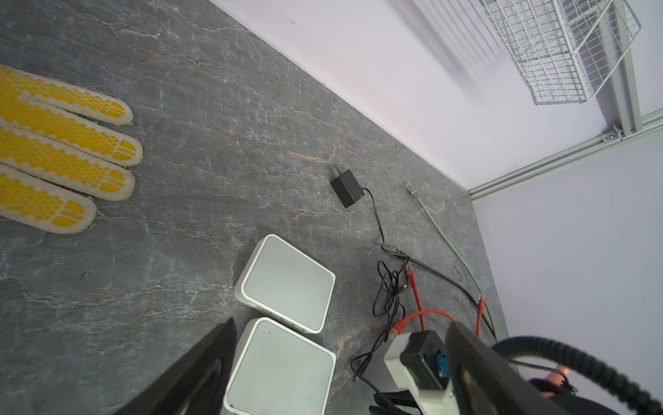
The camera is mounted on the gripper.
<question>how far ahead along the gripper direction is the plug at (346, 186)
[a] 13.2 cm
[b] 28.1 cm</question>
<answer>b</answer>
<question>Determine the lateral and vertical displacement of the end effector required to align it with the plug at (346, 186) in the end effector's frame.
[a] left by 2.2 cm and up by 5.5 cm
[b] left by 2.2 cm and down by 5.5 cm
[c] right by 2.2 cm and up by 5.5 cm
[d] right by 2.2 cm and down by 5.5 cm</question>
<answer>d</answer>
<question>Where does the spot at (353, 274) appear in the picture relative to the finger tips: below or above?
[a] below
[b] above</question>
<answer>b</answer>
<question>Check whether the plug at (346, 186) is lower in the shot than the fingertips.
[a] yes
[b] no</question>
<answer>b</answer>
